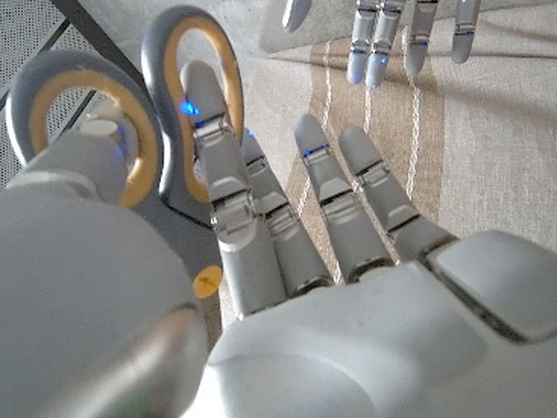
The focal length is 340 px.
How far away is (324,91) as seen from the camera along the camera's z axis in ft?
2.89

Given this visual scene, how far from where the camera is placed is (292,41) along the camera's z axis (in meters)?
1.03

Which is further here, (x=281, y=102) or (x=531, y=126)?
(x=281, y=102)

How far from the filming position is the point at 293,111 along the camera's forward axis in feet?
2.94

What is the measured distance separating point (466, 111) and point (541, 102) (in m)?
0.12

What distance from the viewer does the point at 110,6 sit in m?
1.19

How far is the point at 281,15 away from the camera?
0.97 meters

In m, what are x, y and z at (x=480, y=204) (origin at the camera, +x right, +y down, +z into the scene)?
(0.343, -0.008, 0.584)

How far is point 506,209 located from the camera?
1.850 feet

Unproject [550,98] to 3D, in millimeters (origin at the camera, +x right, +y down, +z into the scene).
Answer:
(502, -189, 634)

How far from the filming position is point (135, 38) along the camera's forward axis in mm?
1289

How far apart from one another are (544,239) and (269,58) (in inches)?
33.41

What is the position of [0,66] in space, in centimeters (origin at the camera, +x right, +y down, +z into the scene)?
(-87.8, -41.5, 103.9)

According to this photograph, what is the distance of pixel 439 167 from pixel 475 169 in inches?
2.33

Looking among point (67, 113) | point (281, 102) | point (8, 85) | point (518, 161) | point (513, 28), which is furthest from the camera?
point (67, 113)

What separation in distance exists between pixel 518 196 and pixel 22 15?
57.38 inches

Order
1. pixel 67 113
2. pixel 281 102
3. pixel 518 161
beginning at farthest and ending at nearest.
pixel 67 113 > pixel 281 102 > pixel 518 161

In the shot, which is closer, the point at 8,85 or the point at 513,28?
the point at 513,28

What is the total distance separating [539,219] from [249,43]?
913mm

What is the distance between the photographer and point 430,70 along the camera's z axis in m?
0.77

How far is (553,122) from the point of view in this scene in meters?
0.60

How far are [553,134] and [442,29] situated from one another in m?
0.35

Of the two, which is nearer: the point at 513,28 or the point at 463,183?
the point at 463,183
